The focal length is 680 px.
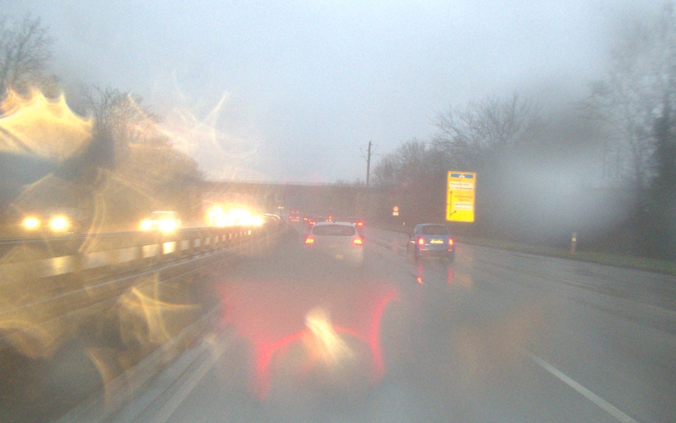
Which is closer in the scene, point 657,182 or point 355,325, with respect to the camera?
point 355,325

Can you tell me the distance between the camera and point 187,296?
12.3 meters

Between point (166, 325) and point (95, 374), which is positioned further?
point (166, 325)

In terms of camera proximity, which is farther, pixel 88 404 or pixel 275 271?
pixel 275 271

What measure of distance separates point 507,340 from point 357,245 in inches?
1745

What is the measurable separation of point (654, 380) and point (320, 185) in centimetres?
1204

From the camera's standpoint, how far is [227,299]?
41.0 feet

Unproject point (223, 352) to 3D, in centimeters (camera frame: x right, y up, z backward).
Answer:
(-132, -155, -781)

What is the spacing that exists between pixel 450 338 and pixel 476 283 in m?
5.24

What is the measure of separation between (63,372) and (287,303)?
37.8 feet

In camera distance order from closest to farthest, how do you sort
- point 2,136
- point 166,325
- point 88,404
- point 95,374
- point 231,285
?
point 88,404 → point 95,374 → point 166,325 → point 231,285 → point 2,136

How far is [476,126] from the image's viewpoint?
59774 mm

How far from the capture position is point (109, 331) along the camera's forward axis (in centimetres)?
861

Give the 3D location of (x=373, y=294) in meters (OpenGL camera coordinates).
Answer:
(0.93, -2.10, -17.81)

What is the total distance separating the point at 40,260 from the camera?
636cm

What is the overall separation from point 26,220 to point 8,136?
611 centimetres

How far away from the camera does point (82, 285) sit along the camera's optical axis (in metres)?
8.10

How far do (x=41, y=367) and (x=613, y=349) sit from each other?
6.56 metres

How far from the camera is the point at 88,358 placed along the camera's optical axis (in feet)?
22.7

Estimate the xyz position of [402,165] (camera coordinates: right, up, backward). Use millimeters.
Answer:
(5844, 3922, -60733)

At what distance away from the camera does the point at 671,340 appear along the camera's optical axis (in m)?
9.05

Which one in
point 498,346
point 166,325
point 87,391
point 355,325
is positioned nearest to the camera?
point 87,391

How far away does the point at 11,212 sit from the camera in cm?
4508
